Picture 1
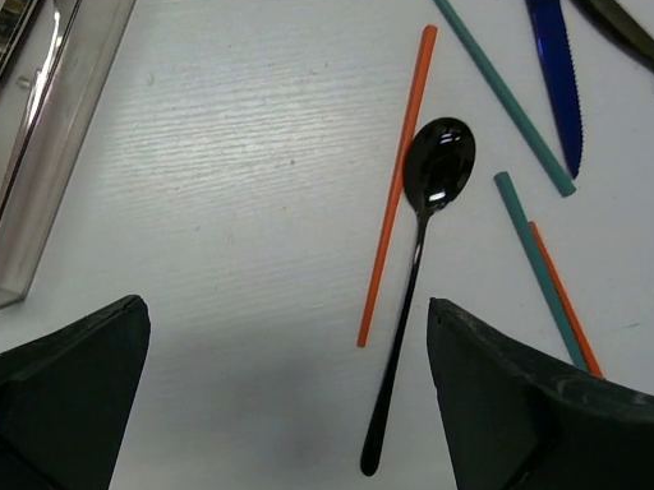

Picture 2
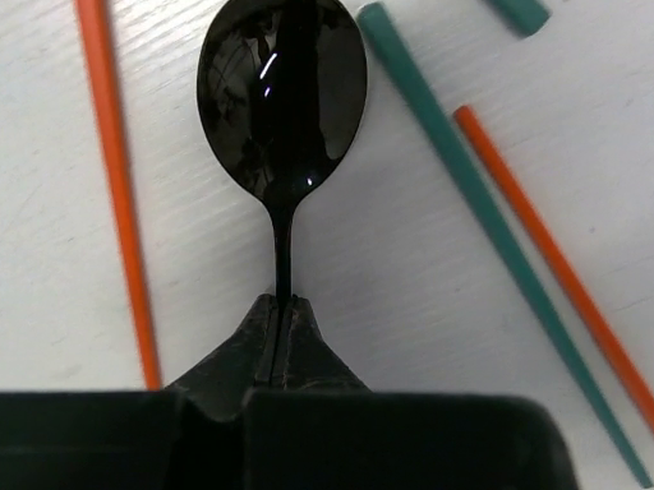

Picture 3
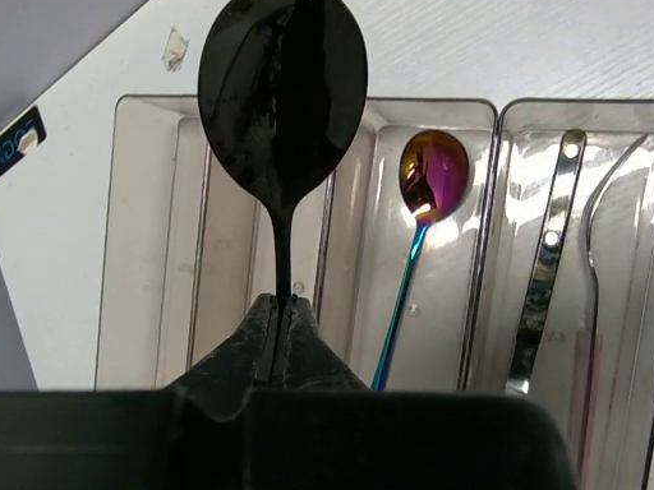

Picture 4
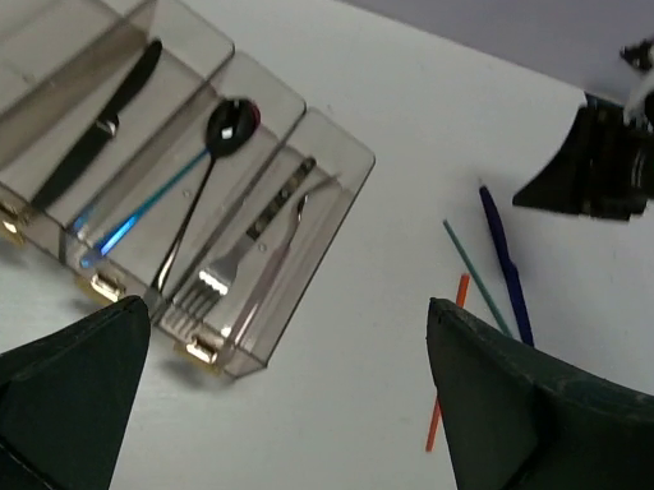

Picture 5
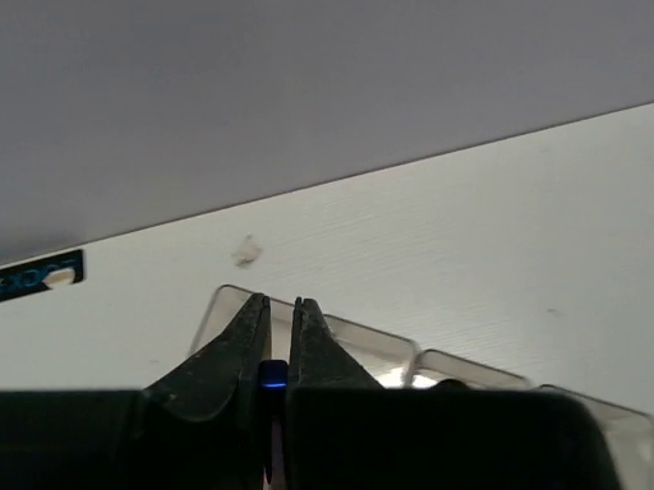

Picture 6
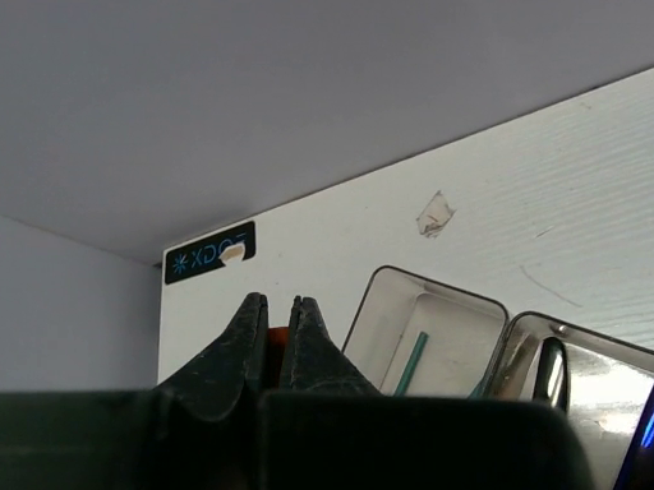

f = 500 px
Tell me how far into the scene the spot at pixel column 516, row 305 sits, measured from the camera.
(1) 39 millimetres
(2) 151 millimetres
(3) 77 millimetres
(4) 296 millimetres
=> (4)
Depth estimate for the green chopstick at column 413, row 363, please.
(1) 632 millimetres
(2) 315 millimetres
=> (2)
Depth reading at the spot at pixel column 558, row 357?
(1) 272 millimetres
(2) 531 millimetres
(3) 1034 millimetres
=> (1)
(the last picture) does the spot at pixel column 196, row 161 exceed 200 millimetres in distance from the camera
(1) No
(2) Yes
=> (2)
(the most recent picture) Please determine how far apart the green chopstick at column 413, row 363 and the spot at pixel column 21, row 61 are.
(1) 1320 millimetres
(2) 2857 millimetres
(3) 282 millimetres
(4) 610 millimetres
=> (3)
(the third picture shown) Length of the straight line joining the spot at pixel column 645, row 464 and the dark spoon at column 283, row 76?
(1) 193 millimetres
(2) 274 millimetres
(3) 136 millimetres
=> (2)
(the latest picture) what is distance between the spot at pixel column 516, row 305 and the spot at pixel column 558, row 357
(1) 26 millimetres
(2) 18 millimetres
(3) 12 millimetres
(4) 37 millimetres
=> (4)
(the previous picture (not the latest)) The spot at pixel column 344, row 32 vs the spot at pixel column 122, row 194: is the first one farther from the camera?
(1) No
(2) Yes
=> (1)
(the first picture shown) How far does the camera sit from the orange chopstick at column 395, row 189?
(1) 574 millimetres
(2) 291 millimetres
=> (2)
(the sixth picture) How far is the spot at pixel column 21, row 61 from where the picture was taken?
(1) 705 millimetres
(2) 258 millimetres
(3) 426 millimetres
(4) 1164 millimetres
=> (2)
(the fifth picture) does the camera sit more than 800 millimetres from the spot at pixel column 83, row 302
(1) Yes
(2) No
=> (2)
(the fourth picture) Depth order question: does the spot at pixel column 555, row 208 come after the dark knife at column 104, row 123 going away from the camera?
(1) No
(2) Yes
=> (2)
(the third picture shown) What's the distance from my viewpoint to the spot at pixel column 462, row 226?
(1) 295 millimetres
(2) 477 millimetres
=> (1)
